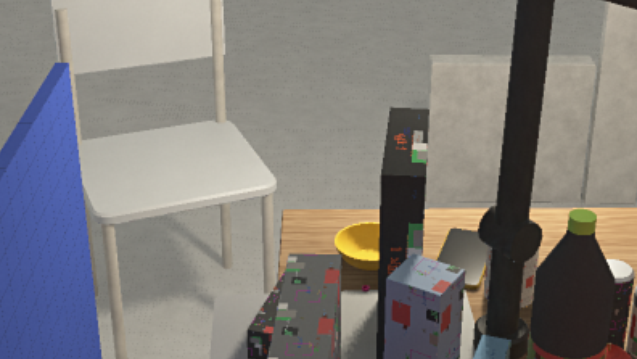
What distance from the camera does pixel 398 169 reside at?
124.6cm

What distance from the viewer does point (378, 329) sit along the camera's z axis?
1.336 metres

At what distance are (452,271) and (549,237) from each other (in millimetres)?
511

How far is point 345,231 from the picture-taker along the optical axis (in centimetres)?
164.1

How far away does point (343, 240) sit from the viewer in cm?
163.7

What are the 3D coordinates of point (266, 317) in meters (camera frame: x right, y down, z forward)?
(-0.068, 0.182, 1.413)

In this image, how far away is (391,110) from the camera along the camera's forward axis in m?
1.400

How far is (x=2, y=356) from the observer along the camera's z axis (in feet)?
4.397

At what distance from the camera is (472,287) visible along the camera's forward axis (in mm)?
1549

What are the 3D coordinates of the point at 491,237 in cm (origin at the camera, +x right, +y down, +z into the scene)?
(21.9, 7.4, 133.2)

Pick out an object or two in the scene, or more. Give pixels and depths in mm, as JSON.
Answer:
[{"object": "box", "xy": [423, 319], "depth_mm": 1203}, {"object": "phone", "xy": [465, 255], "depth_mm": 1623}]

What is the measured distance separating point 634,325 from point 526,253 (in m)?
0.183

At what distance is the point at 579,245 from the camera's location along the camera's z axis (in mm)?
1116
